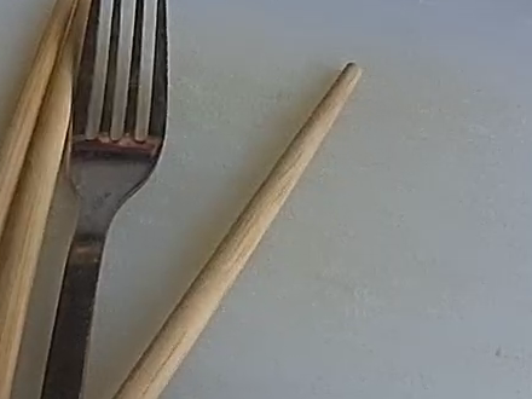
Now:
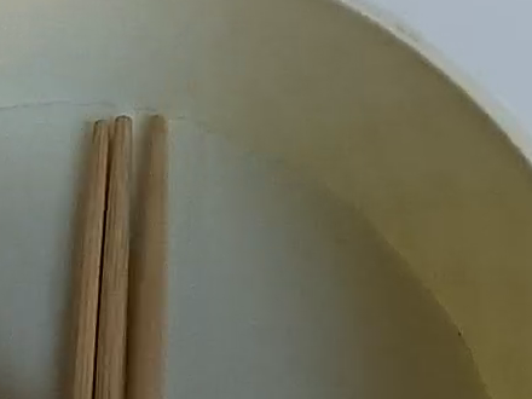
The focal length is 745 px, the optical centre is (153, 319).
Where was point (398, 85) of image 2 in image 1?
out of view
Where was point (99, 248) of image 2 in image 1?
out of view
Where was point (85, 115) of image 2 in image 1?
out of view
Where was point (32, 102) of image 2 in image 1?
out of view
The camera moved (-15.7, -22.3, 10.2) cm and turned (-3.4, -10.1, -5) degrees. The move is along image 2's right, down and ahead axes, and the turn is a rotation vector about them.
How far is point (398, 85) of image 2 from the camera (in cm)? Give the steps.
In image 1: out of view, so can't triangulate
Estimated depth ≈ 12.5 cm
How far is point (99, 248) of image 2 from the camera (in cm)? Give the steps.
In image 1: out of view, so can't triangulate
Estimated depth ≈ 17.8 cm
